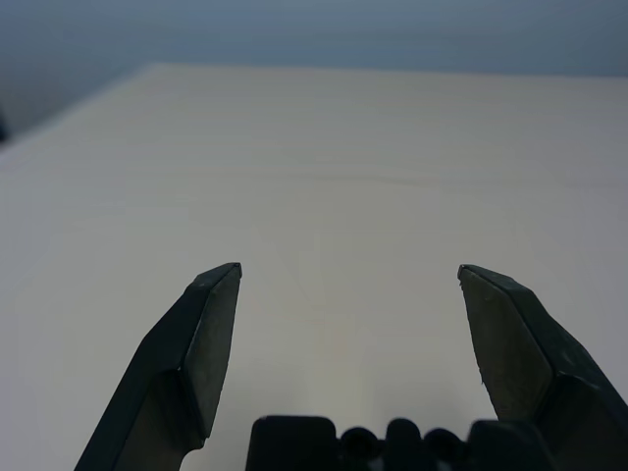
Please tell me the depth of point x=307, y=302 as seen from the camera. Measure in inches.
It's 9.9in away.
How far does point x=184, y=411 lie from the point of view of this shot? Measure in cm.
About 7.9cm.
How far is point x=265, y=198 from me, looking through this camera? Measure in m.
0.357m or so.
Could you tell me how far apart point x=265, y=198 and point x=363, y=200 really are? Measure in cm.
Straight line: 9.2cm.
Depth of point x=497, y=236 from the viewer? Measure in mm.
Approximately 328mm.
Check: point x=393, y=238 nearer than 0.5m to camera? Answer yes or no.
yes
